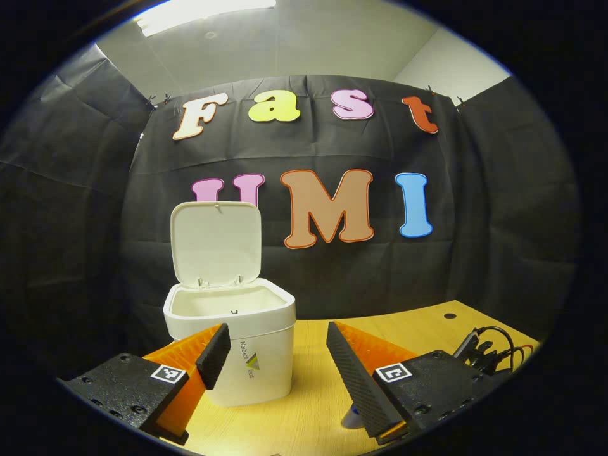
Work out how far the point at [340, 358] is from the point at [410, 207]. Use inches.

27.5

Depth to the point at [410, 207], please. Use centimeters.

66.6

